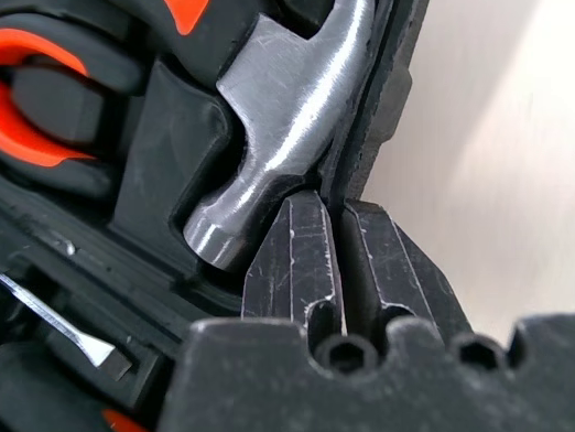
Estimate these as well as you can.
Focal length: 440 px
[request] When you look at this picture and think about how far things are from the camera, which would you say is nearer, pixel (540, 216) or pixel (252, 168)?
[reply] pixel (252, 168)
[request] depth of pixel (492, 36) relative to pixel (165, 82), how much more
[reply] 3.5 centimetres
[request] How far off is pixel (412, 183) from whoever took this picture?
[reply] 13.6 centimetres
